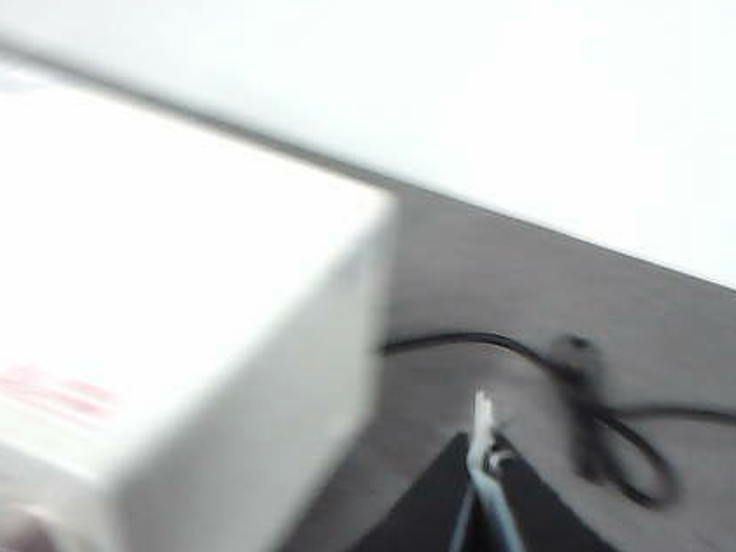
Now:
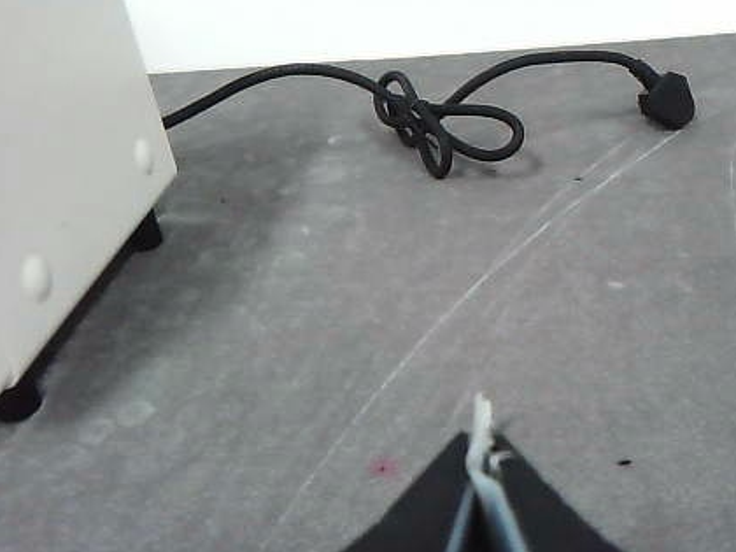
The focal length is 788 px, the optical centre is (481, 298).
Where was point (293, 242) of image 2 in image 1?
hidden
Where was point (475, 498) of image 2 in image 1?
on the gripper
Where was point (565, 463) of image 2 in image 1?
out of view
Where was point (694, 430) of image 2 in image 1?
out of view
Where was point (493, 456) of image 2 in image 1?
on the gripper
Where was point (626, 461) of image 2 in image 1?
out of view
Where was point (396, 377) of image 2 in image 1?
out of view
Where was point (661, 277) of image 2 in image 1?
out of view
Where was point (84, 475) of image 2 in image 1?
out of view
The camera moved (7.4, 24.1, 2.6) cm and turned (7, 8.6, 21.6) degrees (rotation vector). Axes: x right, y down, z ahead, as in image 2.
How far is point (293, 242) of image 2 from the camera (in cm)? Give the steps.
Same point in image 1: hidden, so can't triangulate
Depth ≈ 44.6 cm
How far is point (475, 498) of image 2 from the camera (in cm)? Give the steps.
Same point in image 1: it moves with the camera, so can't triangulate
Depth ≈ 11.0 cm
